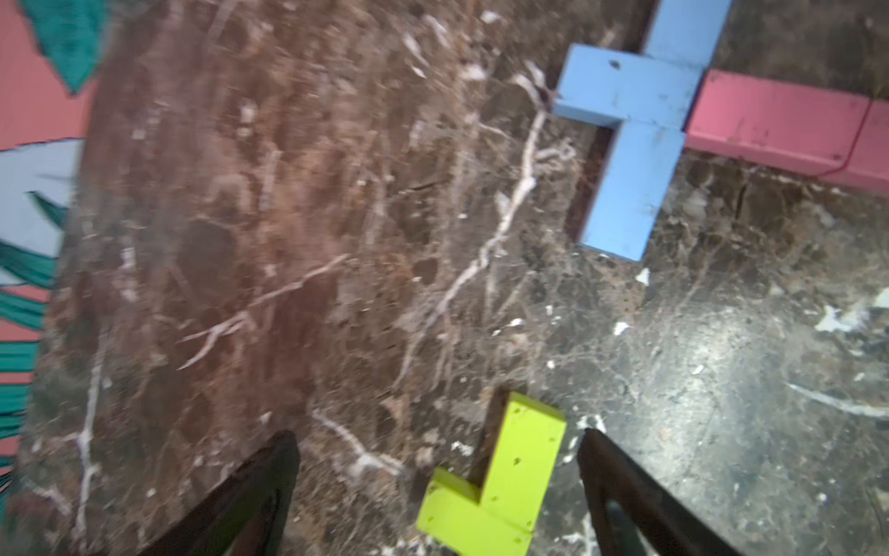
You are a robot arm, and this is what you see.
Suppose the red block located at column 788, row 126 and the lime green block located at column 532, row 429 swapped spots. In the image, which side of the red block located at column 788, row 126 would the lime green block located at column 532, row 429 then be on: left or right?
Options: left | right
right
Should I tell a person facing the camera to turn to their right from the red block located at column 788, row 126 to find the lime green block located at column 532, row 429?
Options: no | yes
yes
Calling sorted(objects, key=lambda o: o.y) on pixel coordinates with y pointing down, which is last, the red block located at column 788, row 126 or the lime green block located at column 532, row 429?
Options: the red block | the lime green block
the lime green block
